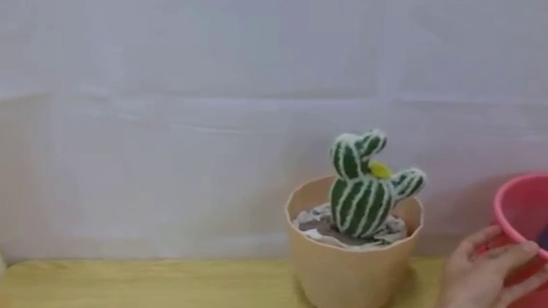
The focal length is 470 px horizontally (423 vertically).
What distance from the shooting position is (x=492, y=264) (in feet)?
1.415

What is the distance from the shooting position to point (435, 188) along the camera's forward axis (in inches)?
25.07

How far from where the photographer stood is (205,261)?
2.335 ft

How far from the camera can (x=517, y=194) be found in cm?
58.7

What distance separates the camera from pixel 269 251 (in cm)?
71.3

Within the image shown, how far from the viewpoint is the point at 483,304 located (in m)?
0.402

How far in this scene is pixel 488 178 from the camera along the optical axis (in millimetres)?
622

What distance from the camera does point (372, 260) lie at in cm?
50.6

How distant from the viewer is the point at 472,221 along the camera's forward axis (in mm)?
645

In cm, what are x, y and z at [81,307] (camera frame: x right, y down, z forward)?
(-24.9, 22.1, 62.7)
